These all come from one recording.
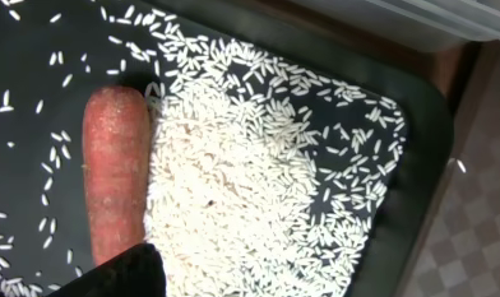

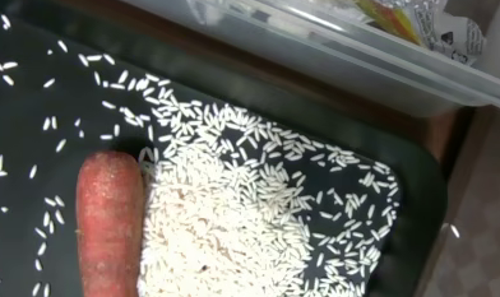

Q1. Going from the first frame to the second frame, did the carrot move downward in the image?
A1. Yes

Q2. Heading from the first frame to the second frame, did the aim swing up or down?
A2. Up

